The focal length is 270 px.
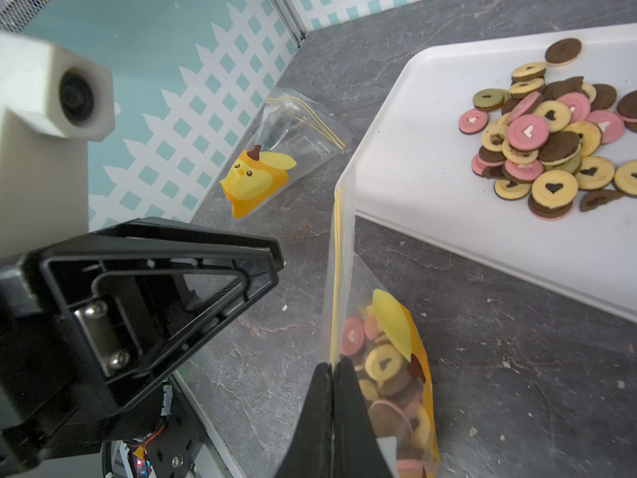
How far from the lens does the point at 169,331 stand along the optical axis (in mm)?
128

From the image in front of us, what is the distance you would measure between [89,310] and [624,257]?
13.05 inches

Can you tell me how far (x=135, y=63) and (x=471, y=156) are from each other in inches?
23.76

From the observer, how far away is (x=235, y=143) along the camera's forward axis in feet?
2.266

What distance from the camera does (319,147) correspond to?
0.426 m

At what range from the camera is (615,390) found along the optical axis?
0.173m

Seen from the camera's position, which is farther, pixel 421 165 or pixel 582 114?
pixel 421 165

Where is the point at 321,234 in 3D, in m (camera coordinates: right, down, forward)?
(0.005, -0.006, 0.369)

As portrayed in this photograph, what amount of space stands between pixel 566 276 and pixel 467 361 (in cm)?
10.2

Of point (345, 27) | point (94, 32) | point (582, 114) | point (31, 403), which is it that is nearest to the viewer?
point (31, 403)

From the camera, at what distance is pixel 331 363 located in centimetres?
9.7

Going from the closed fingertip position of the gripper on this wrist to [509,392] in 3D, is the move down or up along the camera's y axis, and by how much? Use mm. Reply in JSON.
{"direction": "down", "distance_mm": 62}

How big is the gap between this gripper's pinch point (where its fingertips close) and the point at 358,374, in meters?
0.056

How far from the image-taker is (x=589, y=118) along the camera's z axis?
228 millimetres

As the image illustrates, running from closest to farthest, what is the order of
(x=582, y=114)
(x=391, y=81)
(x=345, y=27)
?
(x=582, y=114) < (x=391, y=81) < (x=345, y=27)

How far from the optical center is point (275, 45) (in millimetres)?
697

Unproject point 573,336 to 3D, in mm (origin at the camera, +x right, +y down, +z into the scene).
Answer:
(192, 68, 194)

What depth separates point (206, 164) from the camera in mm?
651

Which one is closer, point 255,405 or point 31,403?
point 31,403

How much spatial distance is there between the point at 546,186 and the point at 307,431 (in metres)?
0.271

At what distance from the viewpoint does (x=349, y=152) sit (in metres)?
0.407

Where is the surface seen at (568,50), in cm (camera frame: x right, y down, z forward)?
(27.4, -19.2, 27.4)

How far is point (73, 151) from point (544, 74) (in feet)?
1.332

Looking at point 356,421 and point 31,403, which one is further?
point 31,403

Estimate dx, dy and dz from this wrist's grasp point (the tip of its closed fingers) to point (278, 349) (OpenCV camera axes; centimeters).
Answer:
(-5.3, 7.6, 23.3)

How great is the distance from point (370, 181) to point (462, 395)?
242mm

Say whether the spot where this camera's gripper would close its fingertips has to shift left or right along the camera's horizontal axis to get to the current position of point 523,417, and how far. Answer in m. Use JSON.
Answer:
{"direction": "right", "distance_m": 0.146}
